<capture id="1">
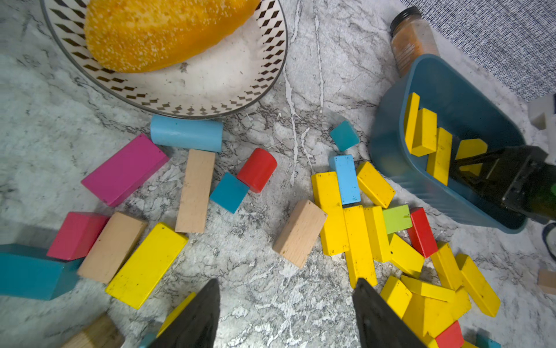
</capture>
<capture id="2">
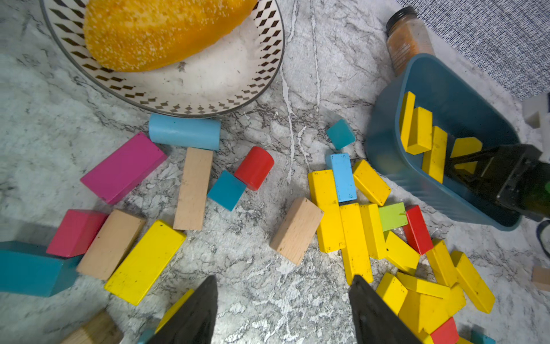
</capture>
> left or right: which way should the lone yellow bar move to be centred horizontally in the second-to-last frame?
Right
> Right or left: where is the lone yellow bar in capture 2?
Left
